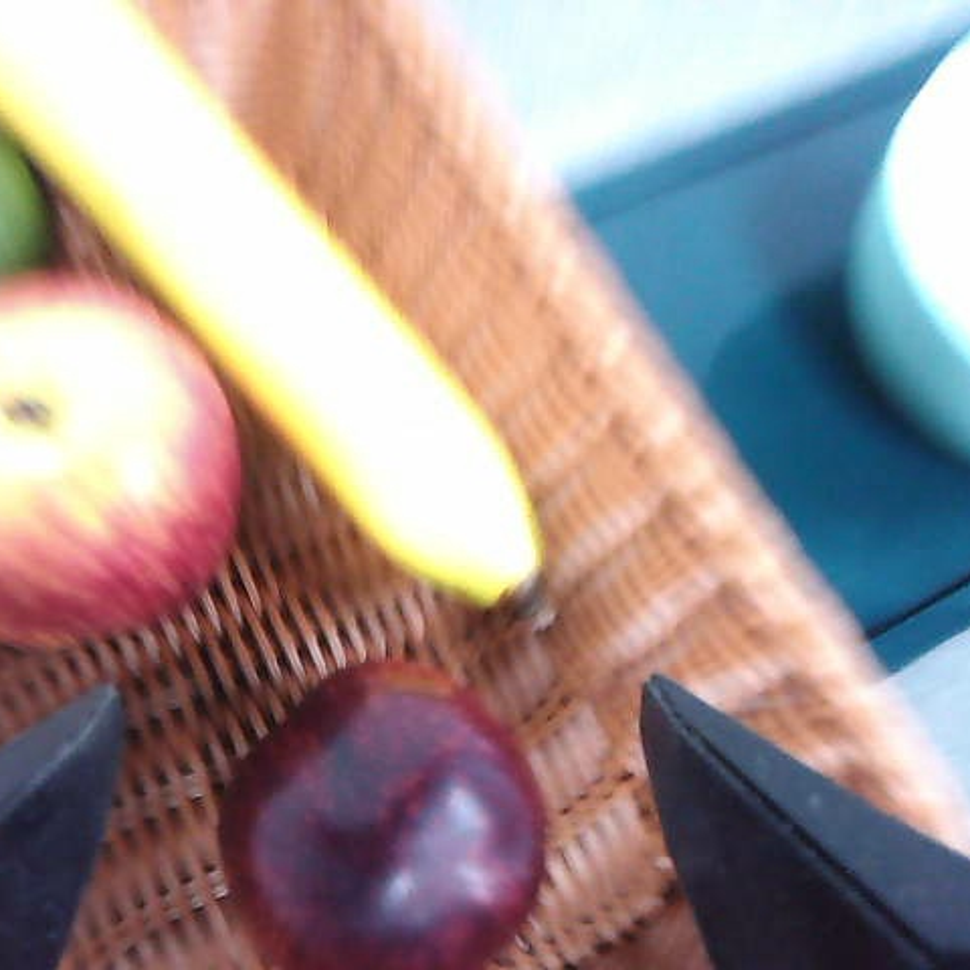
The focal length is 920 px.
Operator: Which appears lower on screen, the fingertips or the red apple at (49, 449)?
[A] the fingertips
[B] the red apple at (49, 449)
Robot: A
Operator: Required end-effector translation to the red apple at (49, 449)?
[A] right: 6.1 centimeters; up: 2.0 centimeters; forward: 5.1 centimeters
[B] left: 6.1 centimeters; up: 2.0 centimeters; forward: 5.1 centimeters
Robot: B
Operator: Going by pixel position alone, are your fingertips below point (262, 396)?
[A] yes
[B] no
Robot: A
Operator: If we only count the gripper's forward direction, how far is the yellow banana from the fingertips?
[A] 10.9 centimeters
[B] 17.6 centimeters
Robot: A
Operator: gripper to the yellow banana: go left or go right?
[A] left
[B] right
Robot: A
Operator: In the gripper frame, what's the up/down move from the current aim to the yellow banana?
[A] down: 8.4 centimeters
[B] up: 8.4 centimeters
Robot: B
